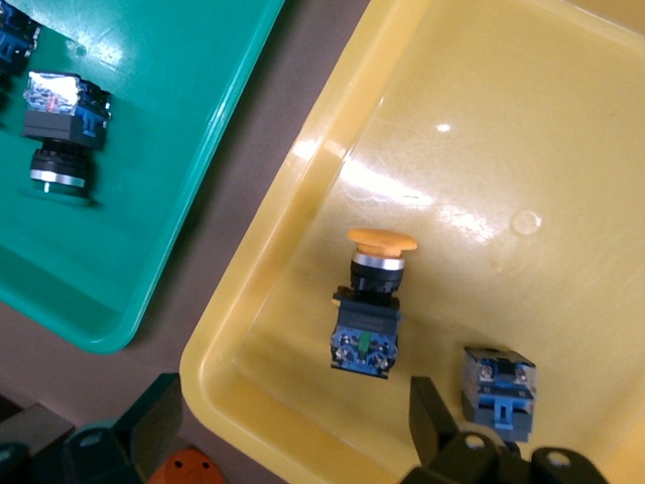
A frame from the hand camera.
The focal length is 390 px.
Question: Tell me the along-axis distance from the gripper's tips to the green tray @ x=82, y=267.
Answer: 11 cm

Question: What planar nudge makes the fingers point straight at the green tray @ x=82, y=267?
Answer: 16 cm left, then 3 cm up

